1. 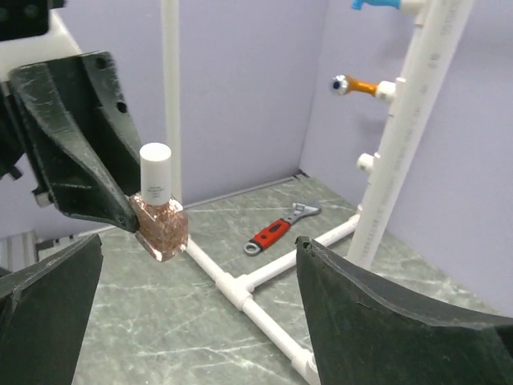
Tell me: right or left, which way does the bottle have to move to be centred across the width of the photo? right
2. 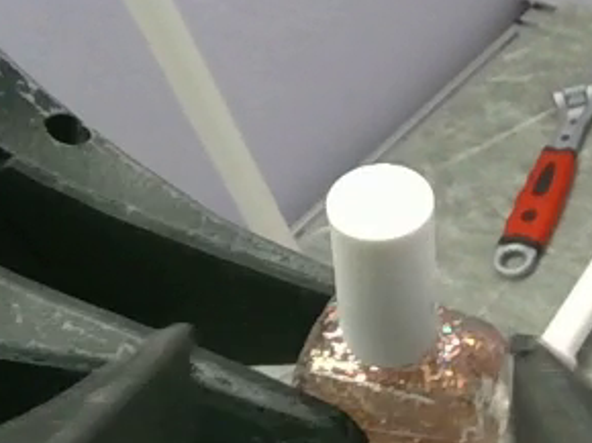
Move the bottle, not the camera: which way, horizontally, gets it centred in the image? left
